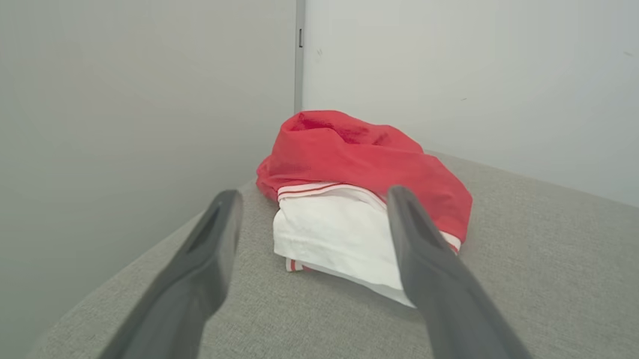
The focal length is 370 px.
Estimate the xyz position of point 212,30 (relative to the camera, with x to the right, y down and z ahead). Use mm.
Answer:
(-158, -221, 548)

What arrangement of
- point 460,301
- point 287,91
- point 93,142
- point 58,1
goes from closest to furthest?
point 460,301 → point 58,1 → point 93,142 → point 287,91

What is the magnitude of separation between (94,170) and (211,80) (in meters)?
0.214

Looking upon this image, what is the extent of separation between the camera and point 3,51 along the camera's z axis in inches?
13.33

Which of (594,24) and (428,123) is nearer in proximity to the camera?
(594,24)

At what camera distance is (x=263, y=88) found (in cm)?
68.8

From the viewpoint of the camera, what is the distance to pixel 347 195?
0.986 ft

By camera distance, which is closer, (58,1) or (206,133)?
(58,1)

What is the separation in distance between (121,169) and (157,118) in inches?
3.26

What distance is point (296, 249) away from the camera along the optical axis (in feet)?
0.930

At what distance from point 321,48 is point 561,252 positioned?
58.3cm

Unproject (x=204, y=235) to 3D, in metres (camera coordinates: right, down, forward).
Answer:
(-0.028, 0.014, 0.090)

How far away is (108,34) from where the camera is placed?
41.7 cm

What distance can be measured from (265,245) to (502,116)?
49.9 centimetres

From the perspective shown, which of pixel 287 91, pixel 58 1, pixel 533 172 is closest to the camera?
pixel 58 1

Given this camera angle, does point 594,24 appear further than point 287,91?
No

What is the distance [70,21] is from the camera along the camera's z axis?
1.247ft

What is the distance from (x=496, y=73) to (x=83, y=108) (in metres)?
0.601

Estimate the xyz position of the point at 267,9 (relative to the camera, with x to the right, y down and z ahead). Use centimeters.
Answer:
(-9.0, -29.5, 63.7)

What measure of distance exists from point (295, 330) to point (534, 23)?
1.886 ft

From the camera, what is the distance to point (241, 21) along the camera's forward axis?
23.41 inches

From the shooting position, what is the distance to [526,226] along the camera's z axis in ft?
1.166

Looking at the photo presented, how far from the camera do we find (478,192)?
1.355 feet
